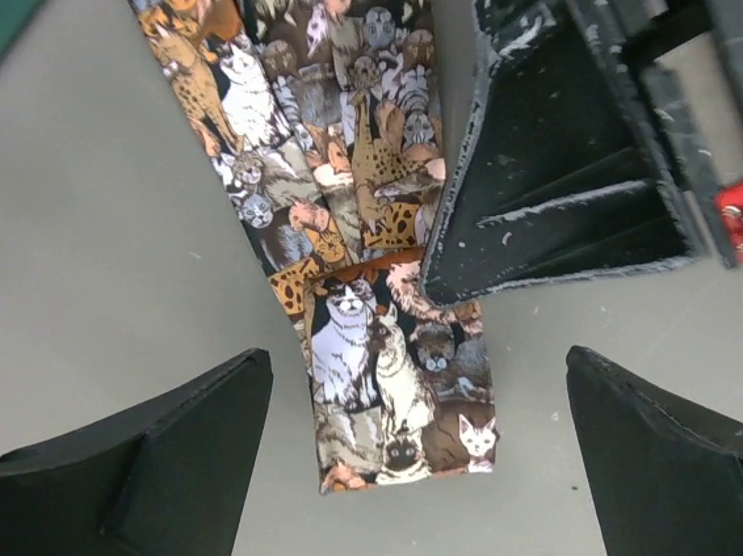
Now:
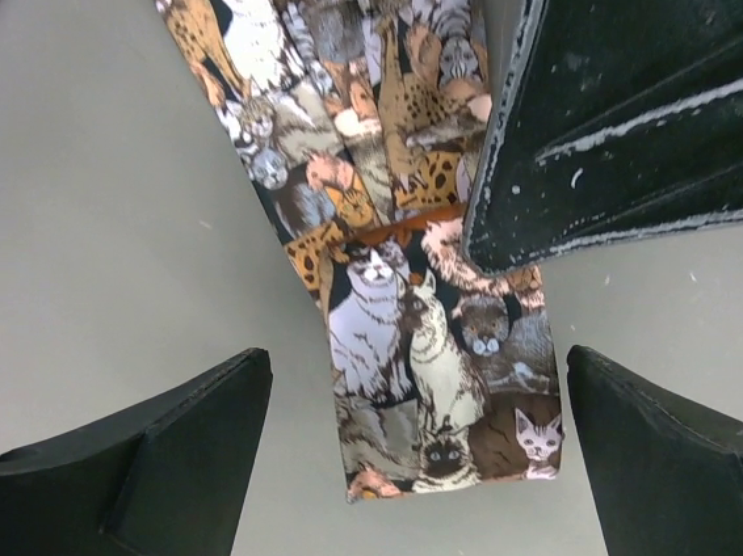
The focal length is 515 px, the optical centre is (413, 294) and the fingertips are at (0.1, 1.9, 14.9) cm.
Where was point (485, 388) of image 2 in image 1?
[435, 397]
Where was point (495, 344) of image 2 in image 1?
[443, 362]
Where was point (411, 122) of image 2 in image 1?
[379, 178]
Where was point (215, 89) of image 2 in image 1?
[212, 143]
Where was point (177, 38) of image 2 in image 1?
[181, 99]
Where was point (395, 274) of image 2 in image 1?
[365, 305]
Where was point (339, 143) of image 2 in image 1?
[317, 192]
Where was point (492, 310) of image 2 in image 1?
[442, 335]
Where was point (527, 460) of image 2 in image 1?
[468, 456]
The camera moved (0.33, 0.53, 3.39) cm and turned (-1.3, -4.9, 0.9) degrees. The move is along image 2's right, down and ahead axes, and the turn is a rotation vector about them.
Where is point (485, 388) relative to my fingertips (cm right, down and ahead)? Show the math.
Same point in image 1: (435, 397)
Lens distortion: small
Corrected for the turn = (435, 397) rotated by (1.3, 4.9, -0.9) degrees = (481, 385)
Shift in x = 481 - 485 = -4 px, too small to triangulate
Depth ≈ 13.0 cm
Right of the camera = (x - centre x) * depth / focal length = (485 - 413) * 13.0 / 515 = 1.8 cm
Down from the camera = (y - centre y) * depth / focal length = (388 - 294) * 13.0 / 515 = 2.4 cm
From the fingertips = (right, down, depth) - fingertips = (1.8, 2.4, 13.0) - (0.1, 1.9, 14.9) = (1.7, 0.5, -1.9) cm
Would closing now pinch that exact spot? maybe
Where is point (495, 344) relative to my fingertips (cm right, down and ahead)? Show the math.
Same point in image 1: (443, 362)
Lens distortion: small
Corrected for the turn = (443, 362) rotated by (1.3, 4.9, -0.9) degrees = (488, 350)
Shift in x = 488 - 495 = -7 px, too small to triangulate
Depth ≈ 13.0 cm
Right of the camera = (x - centre x) * depth / focal length = (495 - 413) * 13.0 / 515 = 2.1 cm
Down from the camera = (y - centre y) * depth / focal length = (344 - 294) * 13.0 / 515 = 1.3 cm
From the fingertips = (right, down, depth) - fingertips = (2.1, 1.3, 13.0) - (0.1, 1.9, 14.9) = (2.0, -0.6, -1.9) cm
Would closing now pinch that exact spot? no
